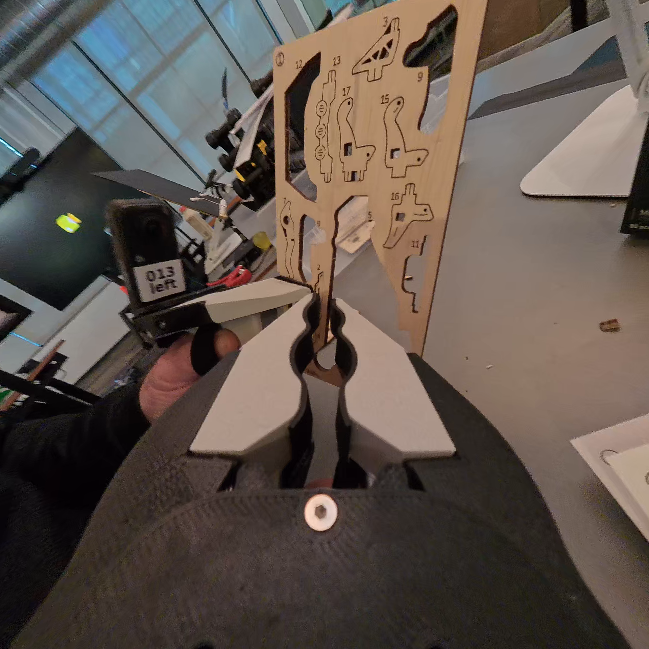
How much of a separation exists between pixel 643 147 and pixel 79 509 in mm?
504

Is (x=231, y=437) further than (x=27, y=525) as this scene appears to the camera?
No

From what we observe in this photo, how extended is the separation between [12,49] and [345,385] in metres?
4.919

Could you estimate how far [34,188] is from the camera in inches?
103.43

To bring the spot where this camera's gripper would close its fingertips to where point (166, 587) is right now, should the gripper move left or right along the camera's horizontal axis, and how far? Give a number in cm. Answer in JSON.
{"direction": "left", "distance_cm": 2.4}

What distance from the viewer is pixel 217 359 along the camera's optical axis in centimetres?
18.1

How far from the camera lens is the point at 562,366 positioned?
0.545ft

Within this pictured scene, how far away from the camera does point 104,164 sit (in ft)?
9.106

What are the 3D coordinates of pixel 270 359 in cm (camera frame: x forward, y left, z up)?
(9.0, 1.8, -1.2)

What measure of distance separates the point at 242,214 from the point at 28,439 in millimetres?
1192

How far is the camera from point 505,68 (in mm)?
505

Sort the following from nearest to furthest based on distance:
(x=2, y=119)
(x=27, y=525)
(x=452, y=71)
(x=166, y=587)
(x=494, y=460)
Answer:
(x=166, y=587) → (x=494, y=460) → (x=452, y=71) → (x=27, y=525) → (x=2, y=119)

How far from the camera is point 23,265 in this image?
9.168 feet

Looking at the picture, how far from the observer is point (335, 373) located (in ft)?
0.510

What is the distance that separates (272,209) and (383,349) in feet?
3.185

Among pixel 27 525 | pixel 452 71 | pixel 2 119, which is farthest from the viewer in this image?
pixel 2 119

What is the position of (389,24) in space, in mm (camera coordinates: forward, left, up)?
(101, -24, 111)

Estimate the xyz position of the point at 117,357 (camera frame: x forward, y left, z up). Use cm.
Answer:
(402.1, 305.3, -48.2)

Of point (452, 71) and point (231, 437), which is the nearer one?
point (231, 437)

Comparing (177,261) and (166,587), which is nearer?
(166,587)

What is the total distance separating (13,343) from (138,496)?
17.394ft

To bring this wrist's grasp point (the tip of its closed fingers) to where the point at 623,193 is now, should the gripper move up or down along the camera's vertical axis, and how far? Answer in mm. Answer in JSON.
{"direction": "up", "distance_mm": 86}

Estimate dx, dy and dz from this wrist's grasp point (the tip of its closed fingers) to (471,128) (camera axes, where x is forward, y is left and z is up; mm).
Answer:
(285, -235, 300)

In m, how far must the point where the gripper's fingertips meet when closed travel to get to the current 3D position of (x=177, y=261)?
0.162

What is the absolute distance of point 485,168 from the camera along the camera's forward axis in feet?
1.131

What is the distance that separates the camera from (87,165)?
272.8cm
